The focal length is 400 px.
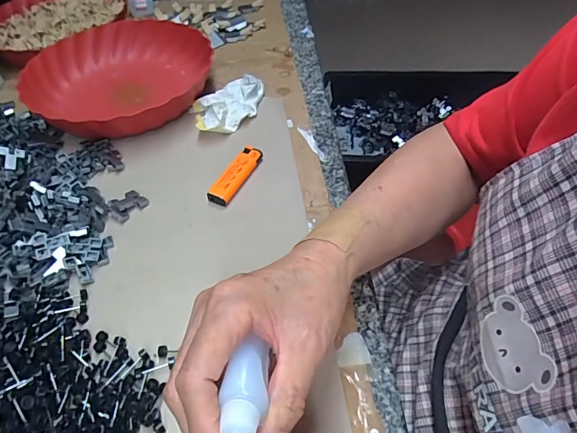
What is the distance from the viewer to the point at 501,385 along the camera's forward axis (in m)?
0.24

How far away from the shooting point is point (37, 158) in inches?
17.84

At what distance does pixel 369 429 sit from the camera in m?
0.28

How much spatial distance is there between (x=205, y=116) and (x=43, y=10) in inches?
17.68

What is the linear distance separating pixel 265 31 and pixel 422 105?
403 millimetres

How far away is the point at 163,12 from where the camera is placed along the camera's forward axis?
688 mm

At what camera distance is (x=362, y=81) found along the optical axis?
2.932 feet

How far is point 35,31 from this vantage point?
63.1 cm

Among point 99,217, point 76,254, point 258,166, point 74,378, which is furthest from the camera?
point 258,166

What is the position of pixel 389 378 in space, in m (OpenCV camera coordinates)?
(0.074, 0.120, 0.305)

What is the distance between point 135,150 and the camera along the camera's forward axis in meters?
0.47

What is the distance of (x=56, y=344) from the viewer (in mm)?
301

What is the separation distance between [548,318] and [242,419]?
6.45 inches

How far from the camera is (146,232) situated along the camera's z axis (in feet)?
1.30

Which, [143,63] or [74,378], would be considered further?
[143,63]

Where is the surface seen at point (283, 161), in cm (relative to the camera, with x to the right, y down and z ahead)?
(-0.7, -6.2, 45.5)

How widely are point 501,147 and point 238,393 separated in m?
0.26

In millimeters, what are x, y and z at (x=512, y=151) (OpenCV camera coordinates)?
(165, -48, 313)

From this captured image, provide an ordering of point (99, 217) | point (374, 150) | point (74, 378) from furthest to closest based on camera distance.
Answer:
1. point (374, 150)
2. point (99, 217)
3. point (74, 378)

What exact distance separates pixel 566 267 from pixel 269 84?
1.419 feet

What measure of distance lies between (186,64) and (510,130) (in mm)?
434

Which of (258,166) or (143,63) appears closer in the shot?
(258,166)
